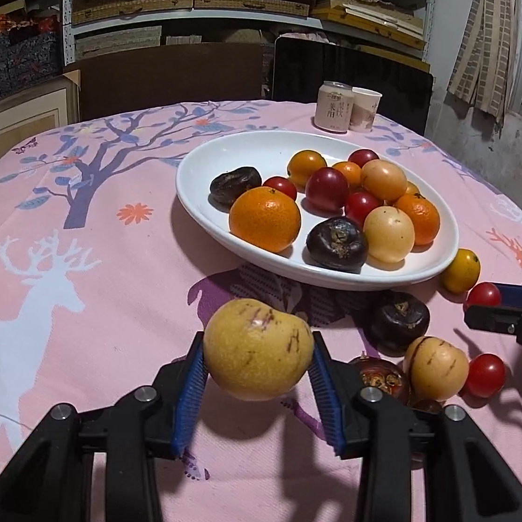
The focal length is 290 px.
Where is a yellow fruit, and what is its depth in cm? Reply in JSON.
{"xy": [257, 348], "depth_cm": 9.0}
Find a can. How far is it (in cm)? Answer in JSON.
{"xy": [335, 98], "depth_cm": 41.9}
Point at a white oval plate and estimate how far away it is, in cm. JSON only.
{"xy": [267, 151], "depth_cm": 32.0}
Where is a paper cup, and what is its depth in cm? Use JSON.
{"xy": [367, 98], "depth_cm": 43.5}
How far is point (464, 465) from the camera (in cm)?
4.3
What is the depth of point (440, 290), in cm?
20.1
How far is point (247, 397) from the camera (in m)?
0.096
